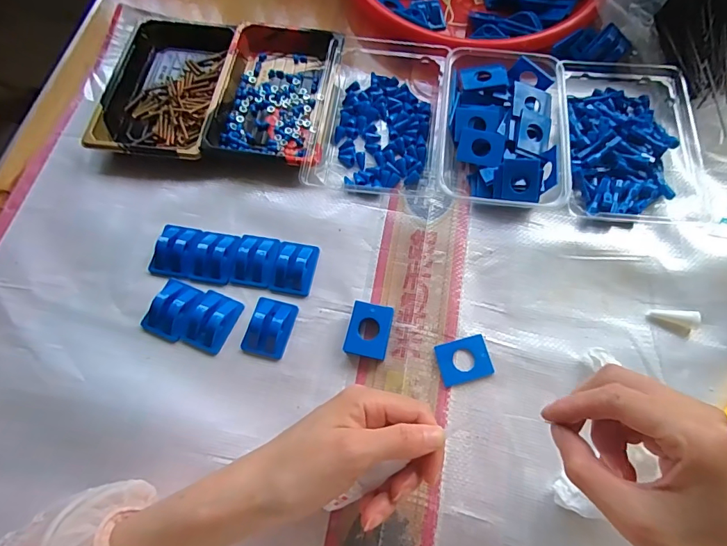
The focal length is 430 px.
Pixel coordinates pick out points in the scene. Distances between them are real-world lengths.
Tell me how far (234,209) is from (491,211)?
235mm

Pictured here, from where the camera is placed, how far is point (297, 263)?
14.41 inches

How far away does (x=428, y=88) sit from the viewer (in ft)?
1.439

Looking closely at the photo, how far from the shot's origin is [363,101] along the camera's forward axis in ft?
1.401

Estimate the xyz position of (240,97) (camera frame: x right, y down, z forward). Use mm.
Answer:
(-122, -179, 439)

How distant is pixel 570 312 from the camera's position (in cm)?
35.1

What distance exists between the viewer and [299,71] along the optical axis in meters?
0.450

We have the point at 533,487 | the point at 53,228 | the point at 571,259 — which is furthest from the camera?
the point at 53,228

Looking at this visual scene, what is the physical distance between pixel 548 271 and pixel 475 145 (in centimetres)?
13.1

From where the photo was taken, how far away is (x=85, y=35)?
1.602ft

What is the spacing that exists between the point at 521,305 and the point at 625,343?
0.285ft

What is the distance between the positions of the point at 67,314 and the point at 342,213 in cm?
24.0

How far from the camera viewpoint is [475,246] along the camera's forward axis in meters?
0.375

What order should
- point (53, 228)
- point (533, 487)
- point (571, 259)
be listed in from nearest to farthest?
point (533, 487) → point (571, 259) → point (53, 228)

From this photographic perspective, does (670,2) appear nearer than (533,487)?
No

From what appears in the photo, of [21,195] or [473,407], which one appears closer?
[473,407]

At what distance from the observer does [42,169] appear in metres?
0.431

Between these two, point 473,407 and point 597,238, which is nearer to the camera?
point 473,407

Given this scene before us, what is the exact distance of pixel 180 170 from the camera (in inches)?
16.25

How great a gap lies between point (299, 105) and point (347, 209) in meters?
0.126

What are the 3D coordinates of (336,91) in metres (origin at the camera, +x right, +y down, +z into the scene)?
(-0.026, -0.183, 0.426)

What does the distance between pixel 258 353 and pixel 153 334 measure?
8.9cm

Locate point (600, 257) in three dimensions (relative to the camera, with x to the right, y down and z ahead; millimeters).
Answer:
(208, -14, 360)
